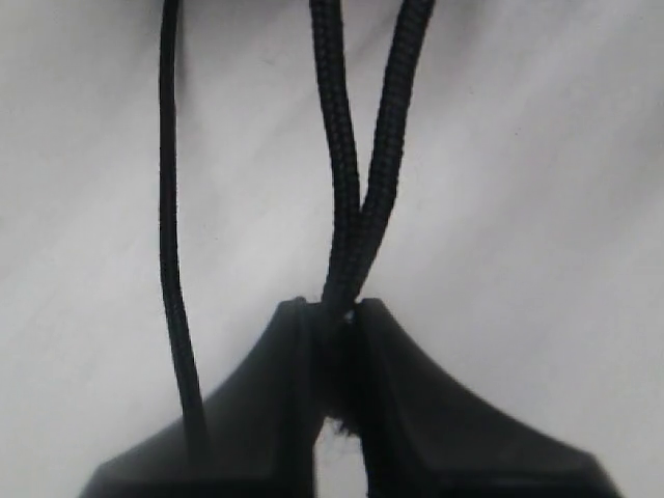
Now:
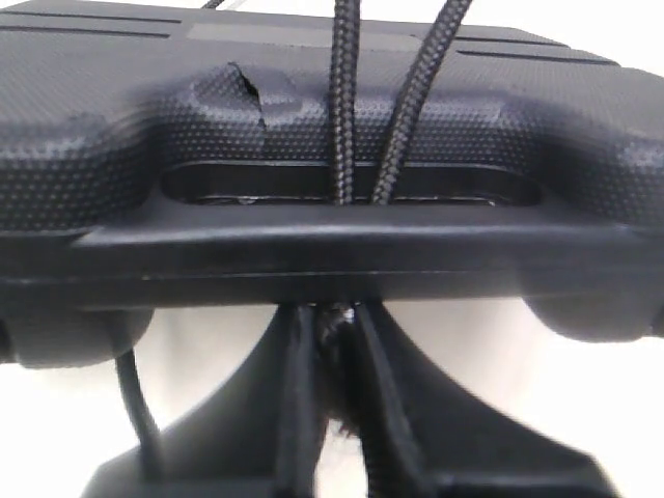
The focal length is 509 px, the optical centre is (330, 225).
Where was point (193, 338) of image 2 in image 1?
[254, 176]
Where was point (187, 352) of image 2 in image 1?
[249, 189]
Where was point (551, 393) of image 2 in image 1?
[608, 232]
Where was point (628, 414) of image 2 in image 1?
out of view
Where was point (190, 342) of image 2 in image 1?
[251, 180]
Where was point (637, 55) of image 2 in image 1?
out of view
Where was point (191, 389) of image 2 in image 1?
[255, 222]
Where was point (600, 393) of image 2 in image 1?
[659, 233]
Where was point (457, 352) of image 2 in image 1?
[513, 192]
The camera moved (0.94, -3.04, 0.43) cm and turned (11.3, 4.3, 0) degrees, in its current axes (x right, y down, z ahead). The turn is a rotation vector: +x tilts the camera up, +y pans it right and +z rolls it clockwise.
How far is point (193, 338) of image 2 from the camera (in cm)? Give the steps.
Match in image 1: (254, 176)
Lens distortion: small
Corrected for the turn = (254, 176) rotated by (-11.3, -4.3, 0) degrees = (214, 277)
Parallax in y = 277 - 338 = -61 px
Pixels from centre = 277 - 225 = 52 px
Depth = (focal length * move down - pixels from centre * move ahead) / parallax = (509 * (-3.04) - 52 * 0.43) / (-61) = (-1547.36 - 22.36) / (-61) = -1569.72 / (-61) = 25.7 cm
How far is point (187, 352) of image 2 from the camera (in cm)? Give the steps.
Match in image 1: (249, 189)
Lens distortion: small
Corrected for the turn = (249, 189) rotated by (-11.3, -4.3, 0) degrees = (209, 290)
Parallax in y = 290 - 352 = -62 px
Pixels from centre = 290 - 225 = 65 px
Depth = (focal length * move down - pixels from centre * move ahead) / parallax = (509 * (-3.04) - 65 * 0.43) / (-62) = (-1547.36 - 27.95) / (-62) = -1575.31 / (-62) = 25.4 cm
